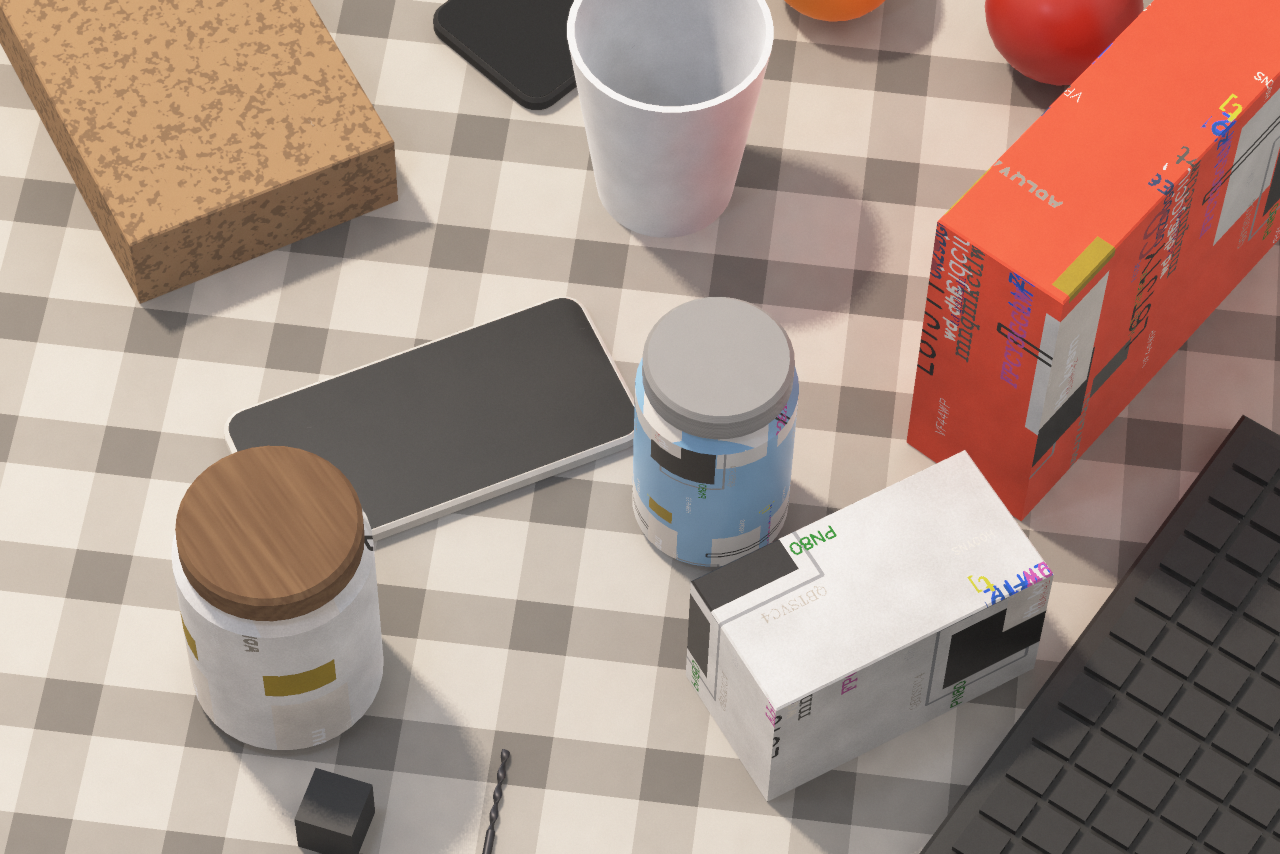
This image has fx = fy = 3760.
For this image, is the surface at <709, 212> less than 3 m away from the camera? (yes/no)
yes
How far is it from the box seen at <866, 624> over to the jar seen at <714, 431> in meters? Number only.
0.09
Say the depth of the cup seen at <668, 65>. Use meters. Number only.
1.58
distance from camera to the surface at <625, 133> in meters? Number only.
1.51
Camera-to-surface at <122, 165> range in meters? Number only.
1.54
What depth would a depth sensor at the camera report for the jar seen at <714, 431> in meters? Number only.
1.41
